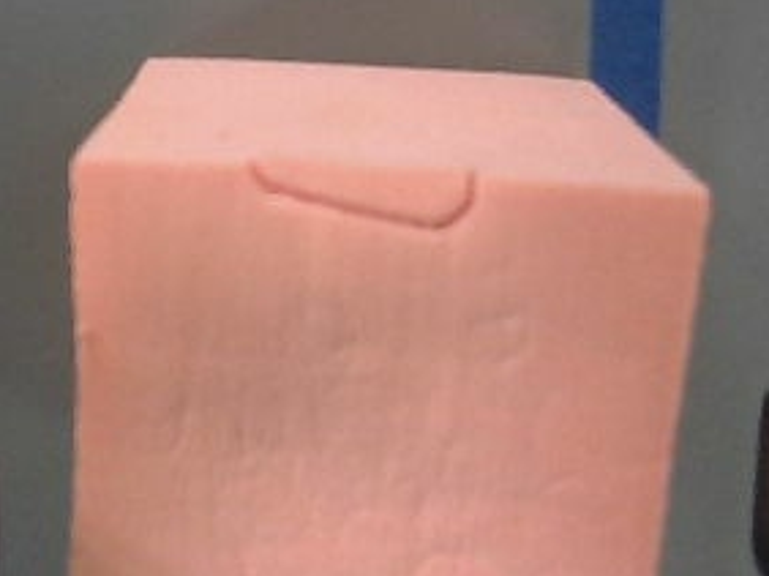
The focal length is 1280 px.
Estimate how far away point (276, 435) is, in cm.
12.4
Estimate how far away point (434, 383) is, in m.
0.122
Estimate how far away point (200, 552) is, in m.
0.127
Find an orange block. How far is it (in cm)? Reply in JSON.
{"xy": [385, 301], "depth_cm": 12.1}
